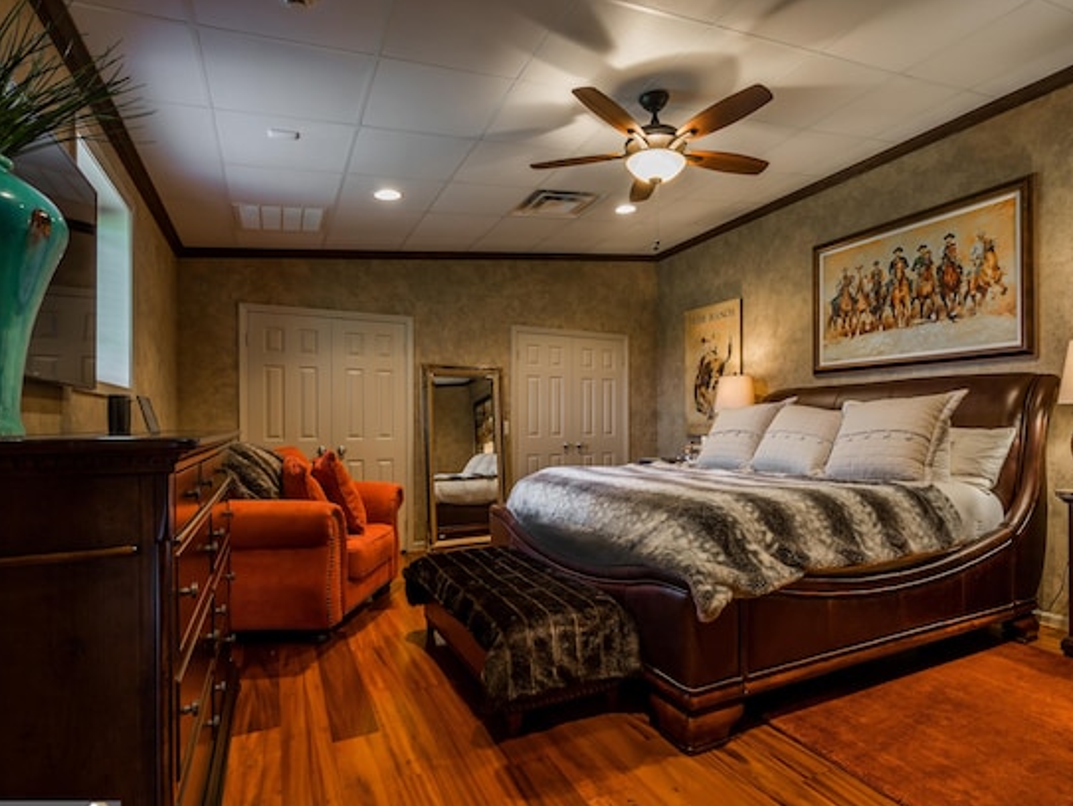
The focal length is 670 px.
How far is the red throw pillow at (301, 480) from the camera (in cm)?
345.7
